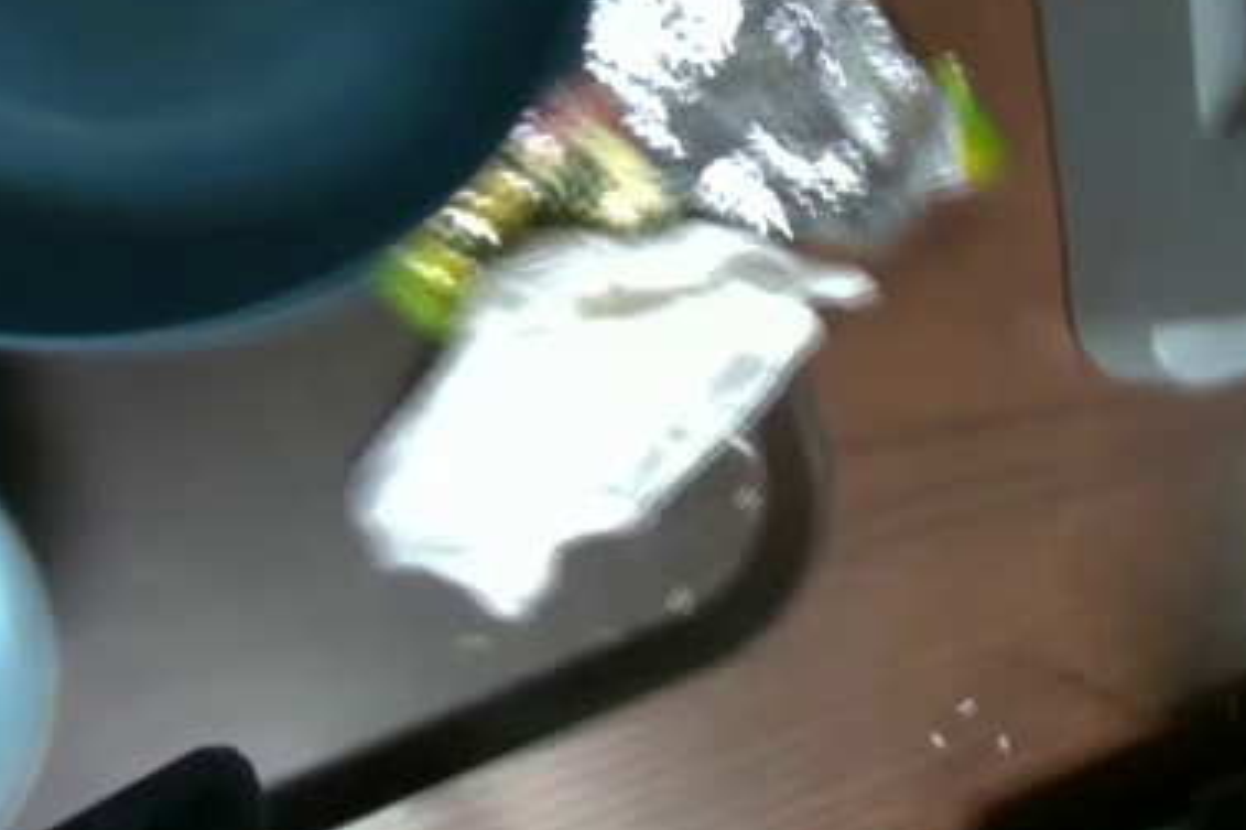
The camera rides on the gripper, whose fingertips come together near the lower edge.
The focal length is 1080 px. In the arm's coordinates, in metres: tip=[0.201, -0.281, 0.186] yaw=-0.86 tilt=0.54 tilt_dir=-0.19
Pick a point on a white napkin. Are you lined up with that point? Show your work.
White napkin: at (629, 348)
Spot straight below the gripper: (454, 468)
Error right in the image ≈ 0.043 m
Error up in the image ≈ 0.028 m
Image right, in the arm's axes = (cos(yaw), sin(yaw)) = (cos(-0.86), sin(-0.86)) = (0.652, -0.758)
Image up, in the arm's axes = (-sin(yaw), cos(yaw)) = (0.758, 0.652)
Move = error right × image right + error up × image up = 0.043 × (0.652, -0.758) + 0.028 × (0.758, 0.652) = (0.049, -0.014) m
Target = tip + move = (0.201, -0.281) + (0.049, -0.014) = (0.250, -0.295) m
Length of the move = √(0.049² + (-0.014)²) = 0.051 m
Lined up (within 0.02 m)? 0.051 ≥ 0.02, so no
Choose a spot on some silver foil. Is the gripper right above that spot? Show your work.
Silver foil: at (784, 107)
Spot straight below the gripper: (454, 468)
Error right in the image ≈ 0.076 m
Error up in the image ≈ 0.087 m
Image right, in the arm's axes = (cos(yaw), sin(yaw)) = (cos(-0.86), sin(-0.86)) = (0.652, -0.758)
Image up, in the arm's axes = (-sin(yaw), cos(yaw)) = (0.758, 0.652)
Move = error right × image right + error up × image up = 0.076 × (0.652, -0.758) + 0.087 × (0.758, 0.652) = (0.115, -0.001) m
Target = tip + move = (0.201, -0.281) + (0.115, -0.001) = (0.316, -0.282) m
Length of the move = √(0.115² + (-0.001)²) = 0.115 m
Lined up (within 0.02 m)? 0.115 ≥ 0.02, so no
